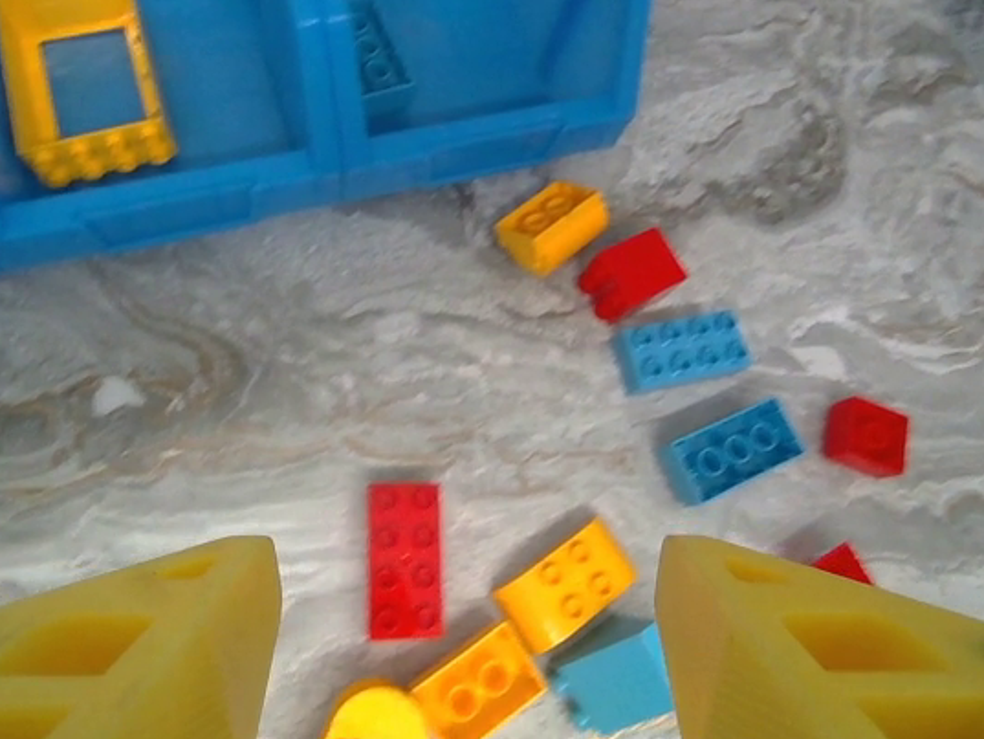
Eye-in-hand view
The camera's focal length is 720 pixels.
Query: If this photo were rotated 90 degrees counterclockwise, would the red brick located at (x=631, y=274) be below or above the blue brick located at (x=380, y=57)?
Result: above
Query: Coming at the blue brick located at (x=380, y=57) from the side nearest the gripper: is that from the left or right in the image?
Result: right
